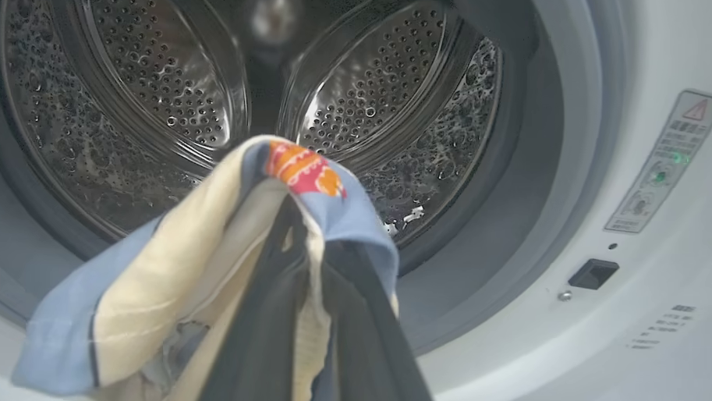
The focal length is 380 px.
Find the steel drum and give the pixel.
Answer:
[263,44]

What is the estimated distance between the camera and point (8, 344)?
235 mm

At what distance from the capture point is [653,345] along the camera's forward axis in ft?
0.92

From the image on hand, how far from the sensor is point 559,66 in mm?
143

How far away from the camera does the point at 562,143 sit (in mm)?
169

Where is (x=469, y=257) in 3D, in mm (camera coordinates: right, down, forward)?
(65, 33, 237)

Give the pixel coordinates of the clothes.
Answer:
(193, 278)

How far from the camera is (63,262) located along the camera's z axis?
0.849 ft

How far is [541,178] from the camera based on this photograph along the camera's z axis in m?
0.20

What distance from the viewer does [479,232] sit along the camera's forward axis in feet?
0.78

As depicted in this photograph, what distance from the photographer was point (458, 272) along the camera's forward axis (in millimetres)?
241
